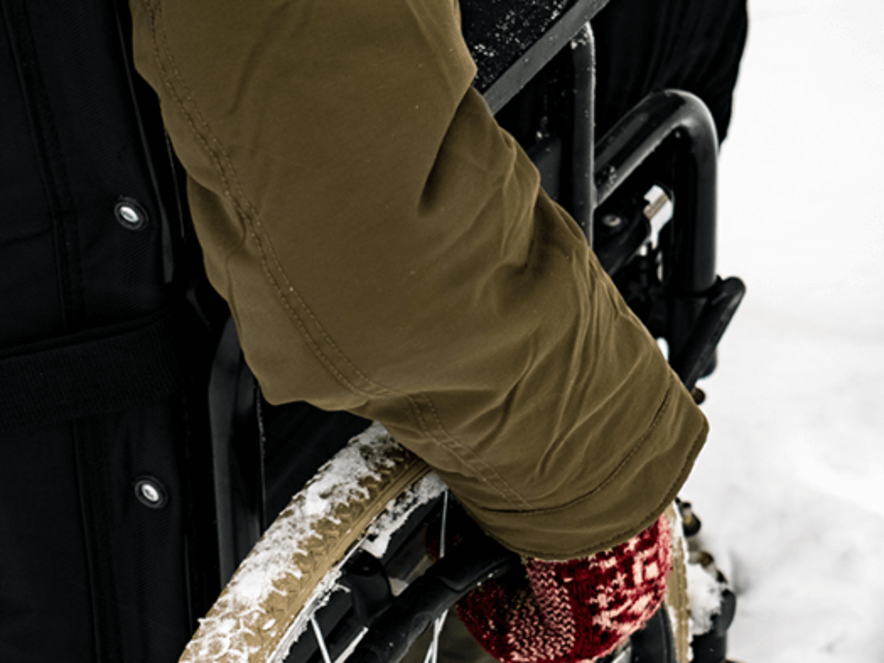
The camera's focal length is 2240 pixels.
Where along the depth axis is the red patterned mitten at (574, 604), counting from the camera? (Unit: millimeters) 1053
